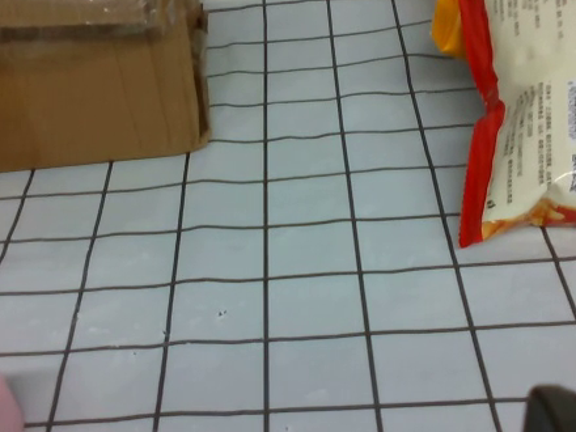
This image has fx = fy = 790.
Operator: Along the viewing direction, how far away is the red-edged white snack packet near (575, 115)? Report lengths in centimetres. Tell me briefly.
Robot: Approximately 39.9 cm.
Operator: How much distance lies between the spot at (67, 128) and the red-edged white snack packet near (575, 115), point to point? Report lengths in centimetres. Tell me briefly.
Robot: Straight line: 28.1 cm.
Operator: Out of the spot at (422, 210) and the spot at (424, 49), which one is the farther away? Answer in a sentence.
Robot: It's the spot at (424, 49).
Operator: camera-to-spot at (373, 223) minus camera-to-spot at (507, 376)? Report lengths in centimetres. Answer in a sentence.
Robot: The gap is 7.6 cm.
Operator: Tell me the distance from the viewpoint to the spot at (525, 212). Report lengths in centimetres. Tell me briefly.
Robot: About 39.9 cm.
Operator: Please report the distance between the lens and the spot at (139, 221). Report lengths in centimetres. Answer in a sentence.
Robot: The camera is 45.0 cm from the spot at (139, 221).
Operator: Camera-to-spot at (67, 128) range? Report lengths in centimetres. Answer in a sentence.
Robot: I'd say 46.9 cm.
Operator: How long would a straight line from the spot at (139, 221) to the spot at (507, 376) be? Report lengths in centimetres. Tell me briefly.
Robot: Looks like 21.5 cm.
